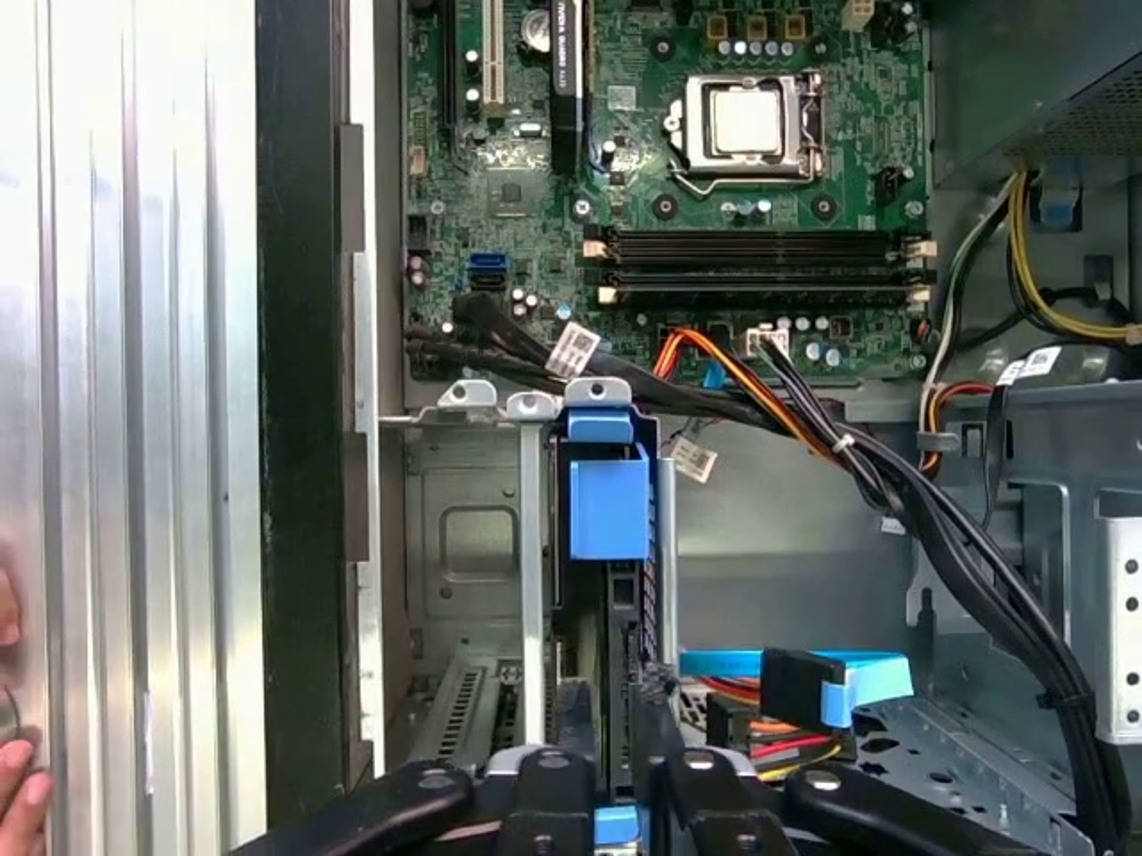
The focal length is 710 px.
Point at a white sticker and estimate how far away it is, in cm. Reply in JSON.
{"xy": [573, 352], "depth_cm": 25.5}
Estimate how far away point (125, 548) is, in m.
0.34
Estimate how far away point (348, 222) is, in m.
0.17
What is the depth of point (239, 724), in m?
0.34
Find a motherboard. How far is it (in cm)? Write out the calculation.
Position in the image: (636, 170)
Edges: (407, 191), (926, 191)
Size in pixels = 926 - 407 = 519 px
Physical size ~ 24.4 cm
Distance from the camera = focal length * physical size / size in pixels = 710 * 24.4 / 519 = 33.4 cm
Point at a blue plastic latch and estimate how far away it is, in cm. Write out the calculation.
Position in the image: (609, 489)
Edges: (610, 460), (610, 559)
Size in pixels = 559 - 460 = 99 px
Physical size ~ 2.6 cm
Distance from the camera = focal length * physical size / size in pixels = 710 * 2.6 / 99 = 18.6 cm
